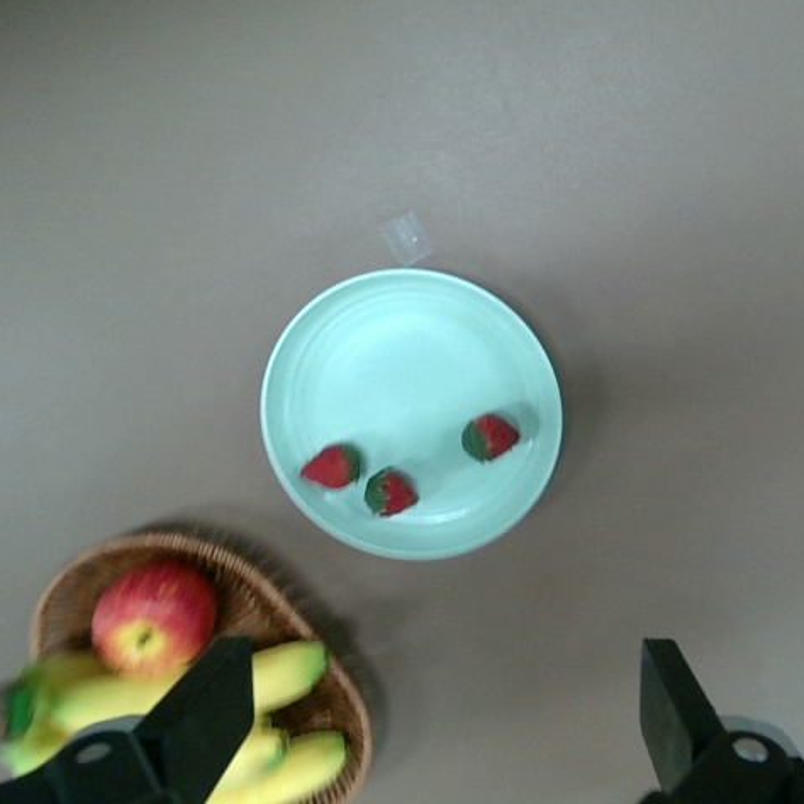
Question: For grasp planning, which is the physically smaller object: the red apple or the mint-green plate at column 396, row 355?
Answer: The red apple.

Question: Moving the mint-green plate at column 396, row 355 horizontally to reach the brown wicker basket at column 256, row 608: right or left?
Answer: Left.

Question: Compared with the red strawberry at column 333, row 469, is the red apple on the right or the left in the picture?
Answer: Left.

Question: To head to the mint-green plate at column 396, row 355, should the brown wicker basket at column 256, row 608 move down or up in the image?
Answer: Up.

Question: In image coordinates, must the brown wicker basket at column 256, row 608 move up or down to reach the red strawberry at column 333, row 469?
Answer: Up.

